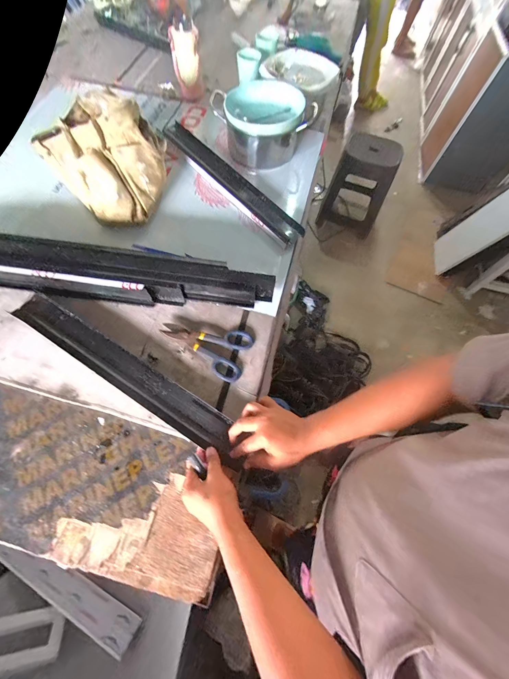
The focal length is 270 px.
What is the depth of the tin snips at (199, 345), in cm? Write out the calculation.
Opposite edges: (163, 324), (236, 381)
Real span ≈ 19.9 cm
Span in pixels = √((236 − 163)² + (381 − 324)²) = 93 px
Depth = focal length × real span / span in pixels = 270 × 19.9 / 93 = 57.8 cm
